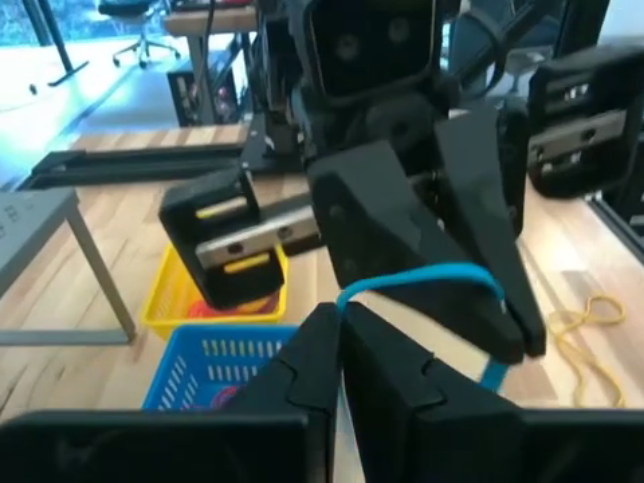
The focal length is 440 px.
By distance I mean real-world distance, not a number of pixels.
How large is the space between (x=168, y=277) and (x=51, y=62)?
190.59 inches

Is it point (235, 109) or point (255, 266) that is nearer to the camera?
point (255, 266)

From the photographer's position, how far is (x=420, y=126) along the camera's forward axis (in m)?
0.167

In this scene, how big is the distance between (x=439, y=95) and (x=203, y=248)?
4.22 inches

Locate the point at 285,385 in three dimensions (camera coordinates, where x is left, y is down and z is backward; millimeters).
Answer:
(6, 21, -64)

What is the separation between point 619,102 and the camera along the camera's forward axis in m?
0.162

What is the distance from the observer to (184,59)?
265.2 centimetres

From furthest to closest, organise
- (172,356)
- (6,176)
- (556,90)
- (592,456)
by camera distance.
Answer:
(6,176)
(172,356)
(556,90)
(592,456)

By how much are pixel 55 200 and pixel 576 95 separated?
304mm

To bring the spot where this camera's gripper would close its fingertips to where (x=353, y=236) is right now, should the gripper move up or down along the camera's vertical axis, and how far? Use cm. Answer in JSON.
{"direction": "up", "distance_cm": 2.2}

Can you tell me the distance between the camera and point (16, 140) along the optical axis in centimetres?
286.9

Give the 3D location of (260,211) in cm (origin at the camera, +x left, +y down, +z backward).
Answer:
(2.4, -1.2, -17.1)

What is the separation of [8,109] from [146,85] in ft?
3.631

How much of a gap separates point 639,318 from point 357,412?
1.296ft

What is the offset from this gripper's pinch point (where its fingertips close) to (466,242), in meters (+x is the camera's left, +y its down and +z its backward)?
(-0.037, -0.020, -0.020)

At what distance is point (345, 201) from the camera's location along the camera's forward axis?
5.69 inches

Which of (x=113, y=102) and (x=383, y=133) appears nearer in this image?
(x=383, y=133)

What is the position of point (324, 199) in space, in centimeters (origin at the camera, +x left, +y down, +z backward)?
(0.0, -1.4, -14.7)

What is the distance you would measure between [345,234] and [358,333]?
0.069 meters

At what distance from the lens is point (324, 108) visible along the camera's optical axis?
0.165m

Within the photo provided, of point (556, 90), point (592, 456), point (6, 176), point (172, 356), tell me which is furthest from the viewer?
point (6, 176)

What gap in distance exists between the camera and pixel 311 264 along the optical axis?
0.459 meters

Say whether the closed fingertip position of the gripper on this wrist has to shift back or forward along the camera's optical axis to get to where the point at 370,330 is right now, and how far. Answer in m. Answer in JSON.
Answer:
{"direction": "back", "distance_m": 0.022}

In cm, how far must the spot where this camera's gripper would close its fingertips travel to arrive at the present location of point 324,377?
4.3

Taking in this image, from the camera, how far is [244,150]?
633 millimetres

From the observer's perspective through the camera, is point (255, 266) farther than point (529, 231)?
No

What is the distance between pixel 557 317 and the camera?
0.385 m
